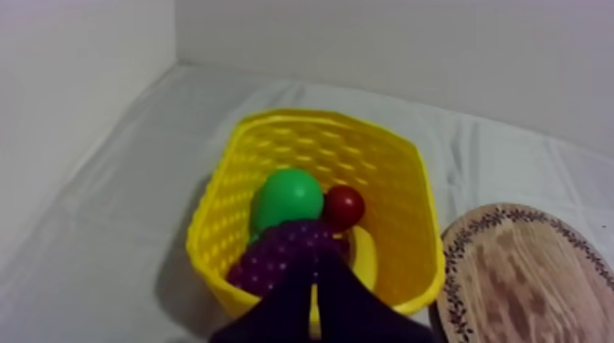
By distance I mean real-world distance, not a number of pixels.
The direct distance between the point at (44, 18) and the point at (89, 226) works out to 258mm.
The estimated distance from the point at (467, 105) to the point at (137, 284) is 608mm.
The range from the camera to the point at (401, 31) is 560mm.
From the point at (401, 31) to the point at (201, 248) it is 495mm.
